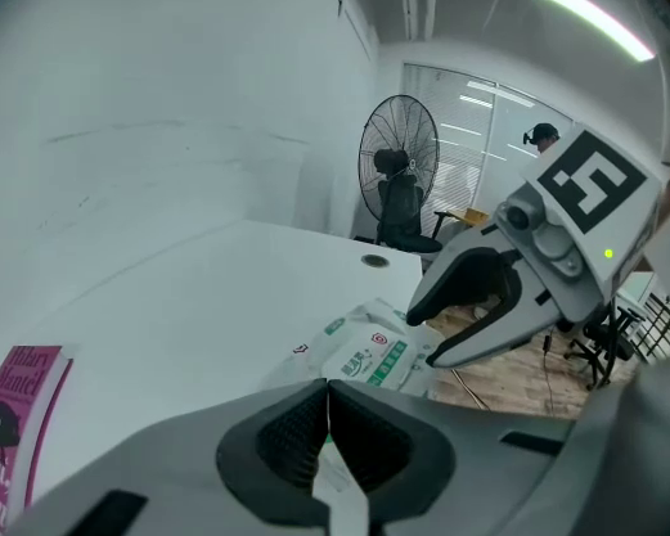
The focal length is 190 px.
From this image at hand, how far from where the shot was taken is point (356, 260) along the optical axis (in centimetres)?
47.1

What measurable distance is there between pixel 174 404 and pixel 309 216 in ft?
3.961

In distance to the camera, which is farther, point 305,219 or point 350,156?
point 350,156

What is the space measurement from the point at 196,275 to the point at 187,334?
0.165m

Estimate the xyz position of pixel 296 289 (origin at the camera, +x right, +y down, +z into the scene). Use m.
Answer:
(-0.071, 0.040, 0.348)

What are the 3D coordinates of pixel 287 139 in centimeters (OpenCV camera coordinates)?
(-21.4, -60.1, 80.2)

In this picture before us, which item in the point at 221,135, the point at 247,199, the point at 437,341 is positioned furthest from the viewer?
the point at 247,199

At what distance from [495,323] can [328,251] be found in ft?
1.395

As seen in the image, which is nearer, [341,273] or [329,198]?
[341,273]

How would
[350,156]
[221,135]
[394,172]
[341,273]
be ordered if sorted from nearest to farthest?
1. [341,273]
2. [221,135]
3. [394,172]
4. [350,156]

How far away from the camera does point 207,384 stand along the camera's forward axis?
17.2cm

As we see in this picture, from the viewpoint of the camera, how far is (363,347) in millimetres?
189

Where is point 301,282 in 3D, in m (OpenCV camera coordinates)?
(-0.065, 0.027, 0.372)

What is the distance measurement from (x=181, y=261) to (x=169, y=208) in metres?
0.163

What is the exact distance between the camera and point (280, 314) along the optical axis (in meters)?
0.290

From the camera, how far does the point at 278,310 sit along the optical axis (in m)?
0.297

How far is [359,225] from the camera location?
9.192 feet

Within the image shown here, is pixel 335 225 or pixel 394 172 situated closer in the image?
pixel 394 172

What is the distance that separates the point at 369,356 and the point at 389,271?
283 millimetres

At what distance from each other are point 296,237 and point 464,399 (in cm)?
131.8

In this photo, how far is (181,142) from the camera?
0.380 metres

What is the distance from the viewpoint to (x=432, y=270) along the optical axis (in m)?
0.160

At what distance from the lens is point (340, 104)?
120.7 cm
